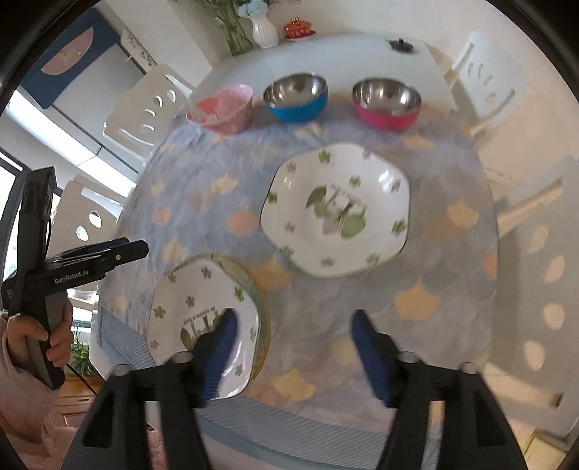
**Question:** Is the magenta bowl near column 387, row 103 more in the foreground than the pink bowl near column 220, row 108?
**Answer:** yes

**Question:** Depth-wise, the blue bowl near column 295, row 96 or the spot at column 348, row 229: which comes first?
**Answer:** spot at column 348, row 229

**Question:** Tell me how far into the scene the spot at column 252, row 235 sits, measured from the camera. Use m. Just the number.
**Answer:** 0.317

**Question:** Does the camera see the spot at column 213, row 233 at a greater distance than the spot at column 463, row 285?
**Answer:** yes

